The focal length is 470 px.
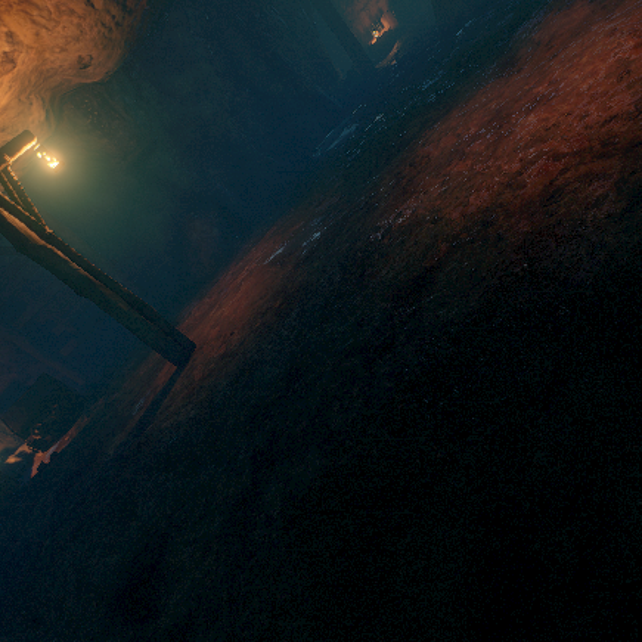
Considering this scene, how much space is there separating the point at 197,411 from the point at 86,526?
2003mm

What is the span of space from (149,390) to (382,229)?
5884 mm

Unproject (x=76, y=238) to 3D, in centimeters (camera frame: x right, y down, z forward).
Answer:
(-627, -206, 1351)

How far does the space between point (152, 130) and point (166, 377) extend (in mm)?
7777

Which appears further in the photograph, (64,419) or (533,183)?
(64,419)

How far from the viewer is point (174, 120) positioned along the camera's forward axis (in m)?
14.5

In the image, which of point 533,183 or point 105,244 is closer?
point 533,183

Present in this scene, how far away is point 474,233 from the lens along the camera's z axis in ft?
15.8

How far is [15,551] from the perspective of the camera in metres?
8.22

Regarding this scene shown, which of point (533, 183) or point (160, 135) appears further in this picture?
point (160, 135)

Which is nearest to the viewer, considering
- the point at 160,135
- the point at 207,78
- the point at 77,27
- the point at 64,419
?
the point at 77,27

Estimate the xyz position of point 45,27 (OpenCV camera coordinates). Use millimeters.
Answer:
(-4436, -4756, 8891)

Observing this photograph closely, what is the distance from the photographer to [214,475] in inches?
200

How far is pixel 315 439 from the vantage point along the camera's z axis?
13.4ft

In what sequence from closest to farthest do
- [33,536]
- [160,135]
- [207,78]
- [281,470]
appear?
[281,470] < [33,536] < [160,135] < [207,78]

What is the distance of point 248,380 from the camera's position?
6.17m

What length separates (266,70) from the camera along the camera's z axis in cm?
1577

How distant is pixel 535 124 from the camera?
5438 mm

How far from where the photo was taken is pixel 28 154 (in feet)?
36.4

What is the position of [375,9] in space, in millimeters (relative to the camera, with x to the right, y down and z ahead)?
(2647, -13822, 22413)

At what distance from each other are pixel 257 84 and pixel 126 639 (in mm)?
15710

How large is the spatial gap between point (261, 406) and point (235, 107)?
43.6 ft

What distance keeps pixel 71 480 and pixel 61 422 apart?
13.1 feet
